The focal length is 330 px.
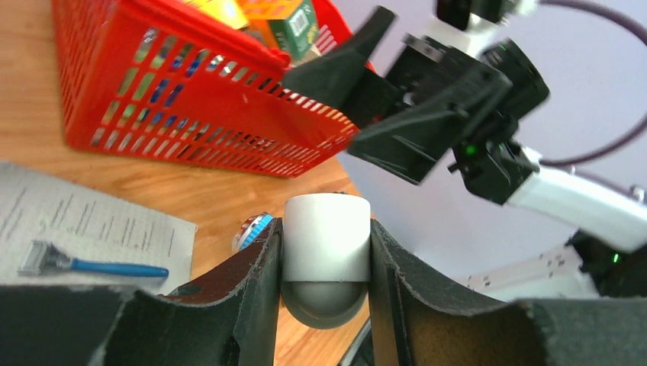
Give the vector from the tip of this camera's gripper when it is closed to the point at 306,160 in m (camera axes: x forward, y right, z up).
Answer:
(0.446, -0.040, 0.064)

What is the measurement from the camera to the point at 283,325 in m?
0.460

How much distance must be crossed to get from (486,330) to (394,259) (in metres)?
0.055

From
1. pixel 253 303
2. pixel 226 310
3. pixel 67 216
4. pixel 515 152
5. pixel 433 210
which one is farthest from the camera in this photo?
pixel 433 210

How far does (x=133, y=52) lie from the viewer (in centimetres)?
27.6

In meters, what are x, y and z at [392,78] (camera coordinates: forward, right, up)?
(0.305, 0.058, 0.100)

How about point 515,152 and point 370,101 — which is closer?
point 370,101

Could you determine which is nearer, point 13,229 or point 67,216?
point 13,229

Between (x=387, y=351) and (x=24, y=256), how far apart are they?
0.321m

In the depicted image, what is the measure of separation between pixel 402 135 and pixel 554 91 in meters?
0.627

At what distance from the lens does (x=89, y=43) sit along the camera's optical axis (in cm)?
30.4

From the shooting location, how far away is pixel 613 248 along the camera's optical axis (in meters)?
0.411

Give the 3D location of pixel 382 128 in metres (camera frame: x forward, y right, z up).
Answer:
(0.219, 0.035, 0.038)

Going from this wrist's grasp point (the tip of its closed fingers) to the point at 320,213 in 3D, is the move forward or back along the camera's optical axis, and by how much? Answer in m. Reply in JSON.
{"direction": "back", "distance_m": 0.037}

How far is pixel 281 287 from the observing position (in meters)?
0.126

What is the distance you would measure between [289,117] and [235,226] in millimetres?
183

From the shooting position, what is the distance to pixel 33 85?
0.383 m

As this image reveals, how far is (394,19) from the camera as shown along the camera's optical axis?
0.954 ft

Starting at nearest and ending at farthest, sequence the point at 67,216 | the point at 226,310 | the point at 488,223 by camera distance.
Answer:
the point at 226,310, the point at 67,216, the point at 488,223

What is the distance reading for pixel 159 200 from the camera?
42.4 cm

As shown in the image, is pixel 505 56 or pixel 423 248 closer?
pixel 505 56

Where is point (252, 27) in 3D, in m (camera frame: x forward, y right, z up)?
(0.457, -0.107, 0.222)

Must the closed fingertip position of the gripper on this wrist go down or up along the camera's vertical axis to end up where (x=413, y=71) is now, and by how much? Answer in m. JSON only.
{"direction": "up", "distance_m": 0.122}

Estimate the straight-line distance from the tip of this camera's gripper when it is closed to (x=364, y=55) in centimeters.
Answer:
20.3

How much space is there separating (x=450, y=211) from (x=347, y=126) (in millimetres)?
437

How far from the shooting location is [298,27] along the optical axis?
455 millimetres

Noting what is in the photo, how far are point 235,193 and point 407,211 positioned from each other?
0.500 metres
